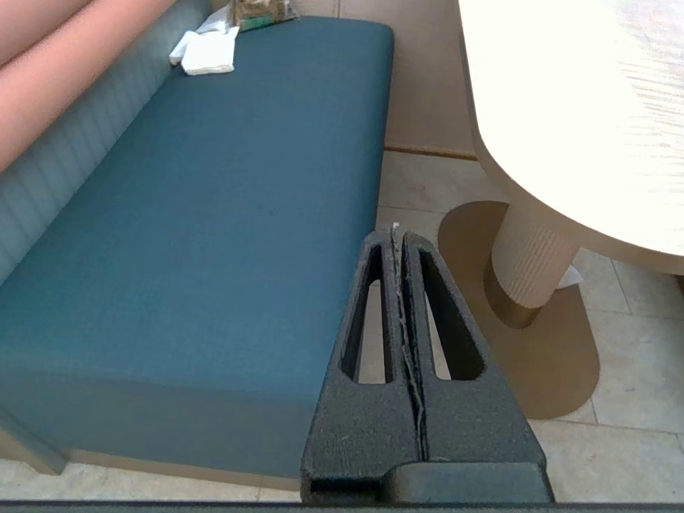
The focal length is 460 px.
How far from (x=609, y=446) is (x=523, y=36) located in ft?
2.580

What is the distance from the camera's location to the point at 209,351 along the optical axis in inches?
20.74

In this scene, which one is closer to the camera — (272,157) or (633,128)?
(633,128)

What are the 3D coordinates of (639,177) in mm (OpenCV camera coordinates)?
(261, -69, 399)

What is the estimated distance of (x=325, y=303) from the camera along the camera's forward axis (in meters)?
0.568

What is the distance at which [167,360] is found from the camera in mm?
521

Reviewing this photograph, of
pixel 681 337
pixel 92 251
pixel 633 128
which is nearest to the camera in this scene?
pixel 633 128

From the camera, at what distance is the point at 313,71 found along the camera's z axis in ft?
3.209

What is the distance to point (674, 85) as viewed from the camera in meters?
0.525

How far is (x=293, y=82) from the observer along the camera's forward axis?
94.9 centimetres

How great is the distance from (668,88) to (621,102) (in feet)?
0.268

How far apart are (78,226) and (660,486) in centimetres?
110.1

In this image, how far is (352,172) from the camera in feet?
2.447

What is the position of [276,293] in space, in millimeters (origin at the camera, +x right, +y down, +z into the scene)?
(-80, 46, 578)

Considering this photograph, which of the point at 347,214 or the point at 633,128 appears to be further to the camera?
the point at 347,214

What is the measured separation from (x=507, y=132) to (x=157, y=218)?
1.603 feet

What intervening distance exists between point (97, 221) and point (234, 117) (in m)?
0.315

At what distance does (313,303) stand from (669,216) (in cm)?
37.1

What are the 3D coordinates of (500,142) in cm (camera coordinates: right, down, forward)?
(14.7, -10.5, 42.7)

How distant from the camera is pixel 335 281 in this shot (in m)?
0.592

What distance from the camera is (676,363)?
1.023m

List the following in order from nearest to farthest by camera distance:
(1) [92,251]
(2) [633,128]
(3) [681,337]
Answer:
(2) [633,128]
(1) [92,251]
(3) [681,337]

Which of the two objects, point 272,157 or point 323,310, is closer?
point 323,310
